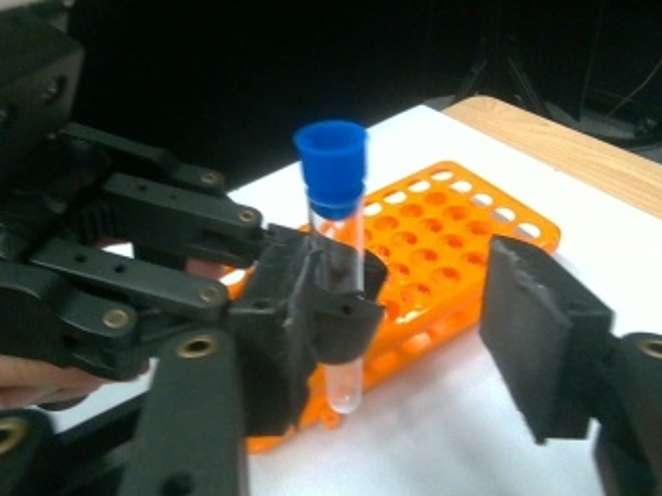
**Question:** Check which of the spot at column 611, row 125 and the spot at column 67, row 232 is farther from the camera.
**Answer:** the spot at column 611, row 125

**Question:** Which is at less depth: the spot at column 462, row 290 or the spot at column 236, row 331?
**Answer:** the spot at column 236, row 331

**Question:** Would you say the spot at column 54, row 110 lies more than 0.1 meters from where the camera is? Return a boolean.
**Answer:** true

**Question:** Find the distance between the spot at column 367, row 451 and the camera.
**Answer:** 0.256 meters

**Question:** From this vantage point, how far off is the spot at column 77, row 290?
**Answer:** 0.118 meters

**Question:** how far is the spot at column 54, row 110 from the spot at column 611, row 125 in real life
**Answer:** 1.653 meters

**Question:** Calculate the distance from the spot at column 67, row 232 to the spot at column 236, row 331.
**Answer:** 0.092 meters

